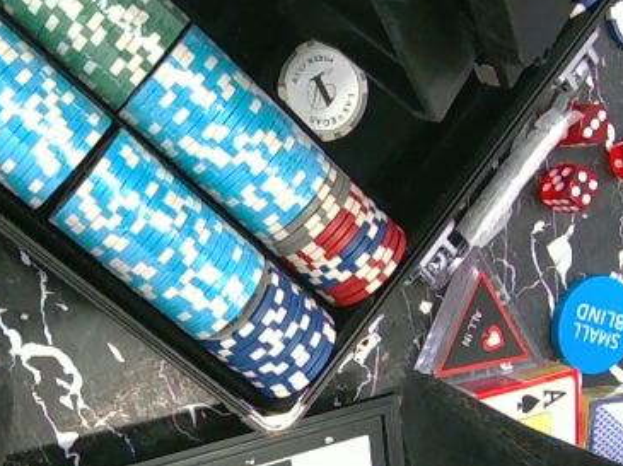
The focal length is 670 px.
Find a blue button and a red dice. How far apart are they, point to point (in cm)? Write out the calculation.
Blue button: pixel (596, 309), depth ≈ 33.1 cm
Red dice: pixel (570, 185), depth ≈ 30.2 cm
Difference across the image ≈ 6.4 cm
Depth difference = 33.1 - 30.2 = 2.9 cm
Total distance = sqrt(difference across the image^2 + depth difference^2) = sqrt(6.4^2 + 2.9^2) = 7.0 cm
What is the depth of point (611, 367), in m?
0.340
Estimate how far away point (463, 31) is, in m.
0.188
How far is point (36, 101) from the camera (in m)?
0.200
